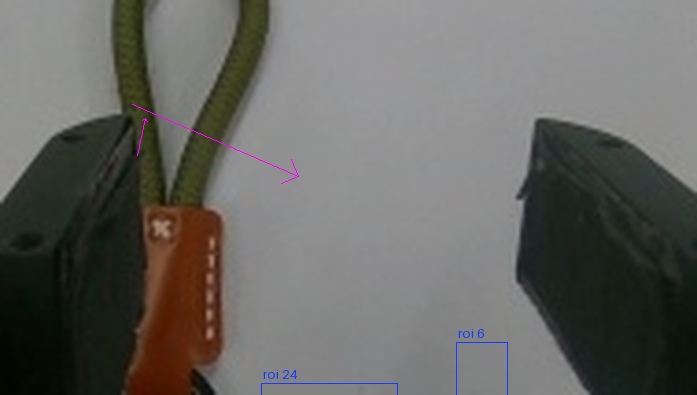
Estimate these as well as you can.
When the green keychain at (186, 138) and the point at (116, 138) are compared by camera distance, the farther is the green keychain at (186, 138).
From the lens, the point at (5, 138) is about 16.9 cm away.
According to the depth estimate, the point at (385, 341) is 18.6 cm from the camera.
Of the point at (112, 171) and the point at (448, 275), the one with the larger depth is the point at (448, 275).
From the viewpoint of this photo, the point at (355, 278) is 18.5 cm away.
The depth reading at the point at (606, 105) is 20.6 cm.
